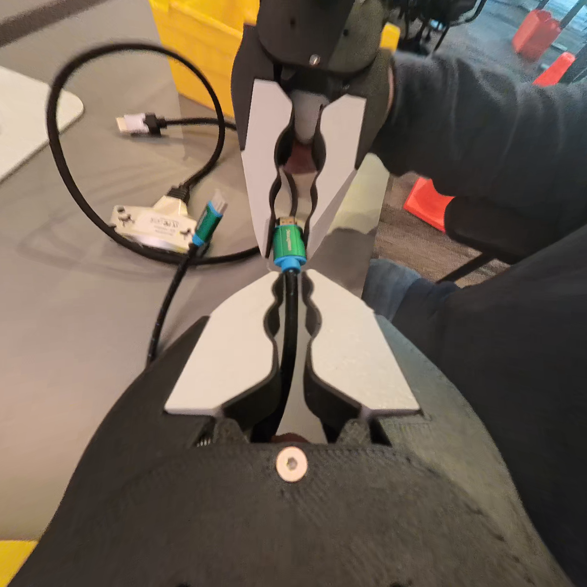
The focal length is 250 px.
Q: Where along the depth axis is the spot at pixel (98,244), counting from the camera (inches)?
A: Looks like 10.0 in.
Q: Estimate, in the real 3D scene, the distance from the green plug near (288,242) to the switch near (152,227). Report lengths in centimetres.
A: ~17.9 cm
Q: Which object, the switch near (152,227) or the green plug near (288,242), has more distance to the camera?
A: The switch.
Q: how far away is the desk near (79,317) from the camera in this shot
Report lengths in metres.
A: The depth is 0.222 m.
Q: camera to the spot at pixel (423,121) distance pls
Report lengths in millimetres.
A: The depth is 225 mm.
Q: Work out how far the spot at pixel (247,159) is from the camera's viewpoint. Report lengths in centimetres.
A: It's 14.8 cm away.
